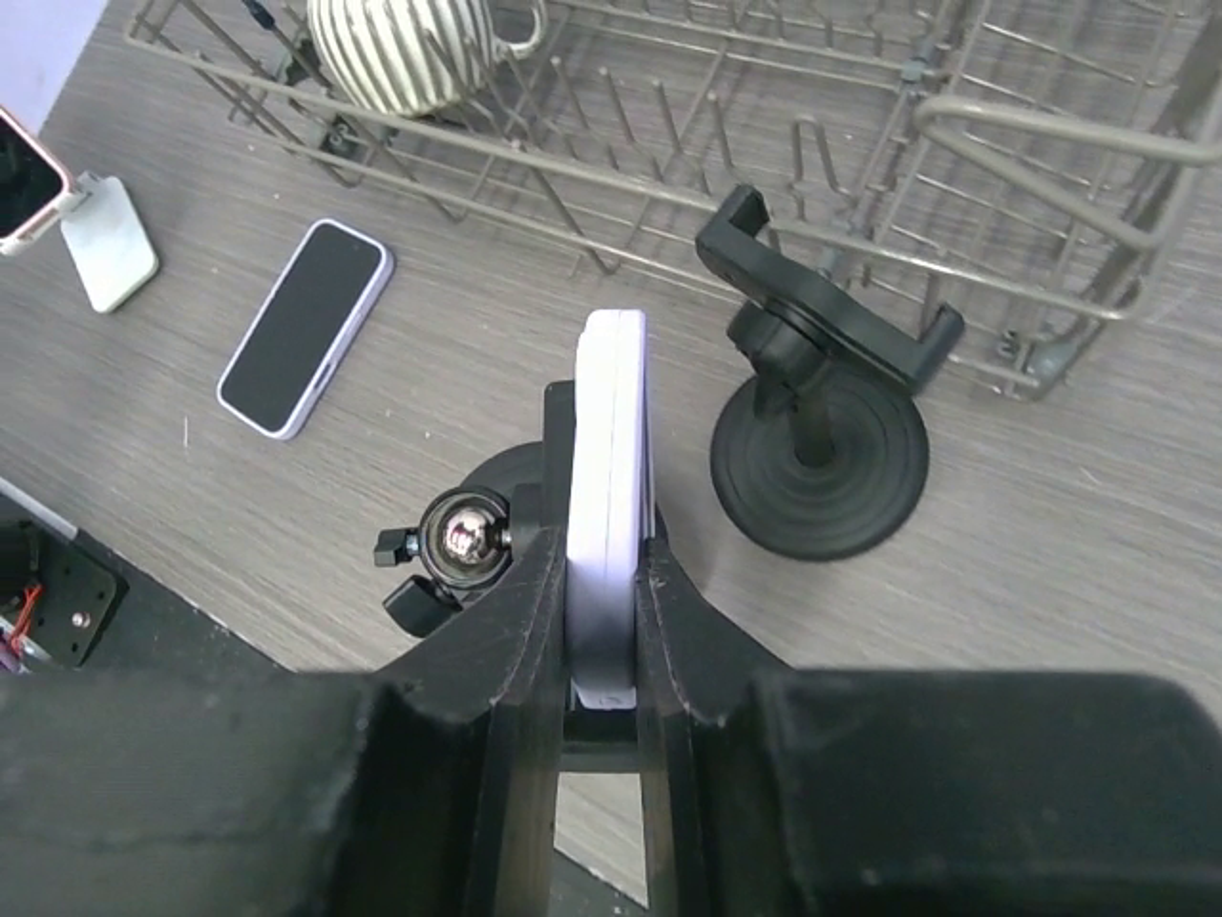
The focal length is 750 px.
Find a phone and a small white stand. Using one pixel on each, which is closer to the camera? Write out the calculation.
Phone: pixel (319, 300), depth ≈ 50.8 cm
Small white stand: pixel (117, 262), depth ≈ 57.9 cm
Depths: 50.8 < 57.9
Closer: phone
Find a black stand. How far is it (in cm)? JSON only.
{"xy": [821, 444], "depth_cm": 35.9}
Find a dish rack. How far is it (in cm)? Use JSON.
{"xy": [829, 100], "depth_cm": 43.9}
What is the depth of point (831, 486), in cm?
37.7
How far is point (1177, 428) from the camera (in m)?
0.354
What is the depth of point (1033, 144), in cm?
39.8
